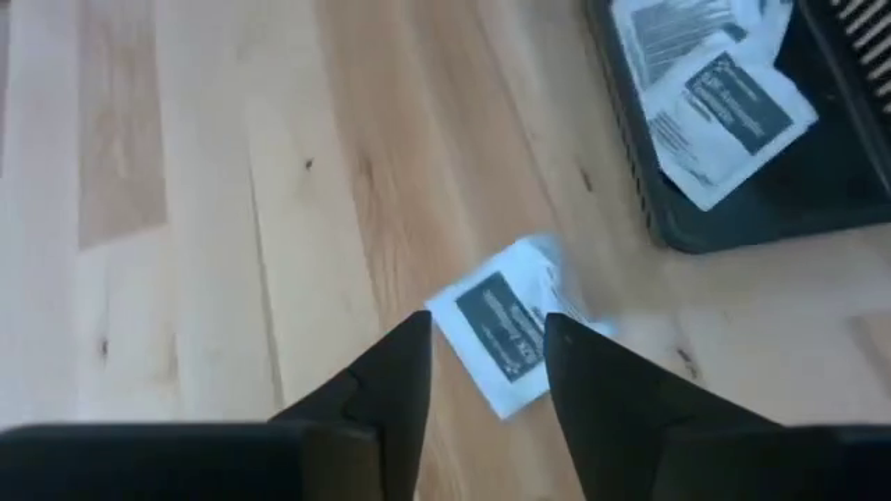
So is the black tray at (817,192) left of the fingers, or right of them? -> right
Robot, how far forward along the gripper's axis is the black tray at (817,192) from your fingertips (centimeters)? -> about 5.8 cm
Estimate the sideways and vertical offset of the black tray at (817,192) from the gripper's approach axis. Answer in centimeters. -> right by 11.8 cm and up by 2.1 cm
